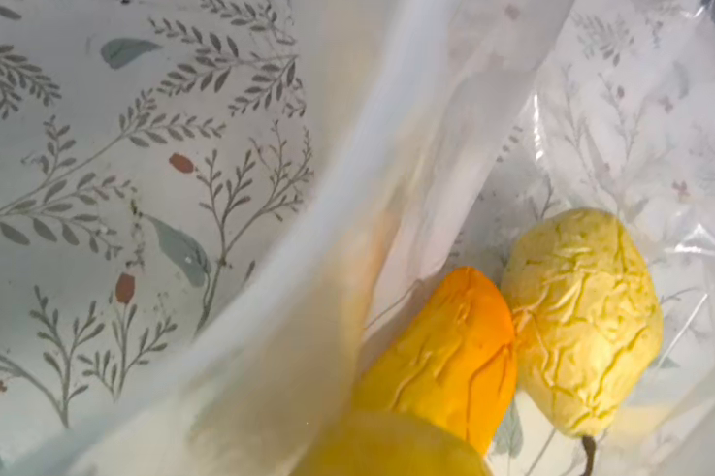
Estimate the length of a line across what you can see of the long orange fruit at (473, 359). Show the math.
True span ≈ 4.6 cm
Edges: (398, 333), (517, 375)
Span in pixels = √((517 - 398)² + (375 - 333)²) = 126 px
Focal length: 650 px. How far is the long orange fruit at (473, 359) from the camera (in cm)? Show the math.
Distance from the camera = focal length × true span / span in pixels = 650 × 4.6 / 126 = 23.7 cm
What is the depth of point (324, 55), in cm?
30.3
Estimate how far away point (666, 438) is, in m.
0.318
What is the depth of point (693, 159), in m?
0.401
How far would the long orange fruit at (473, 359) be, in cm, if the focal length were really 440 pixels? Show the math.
Distance from the camera = focal length × true span / span in pixels = 440 × 4.6 / 126 = 16.1 cm
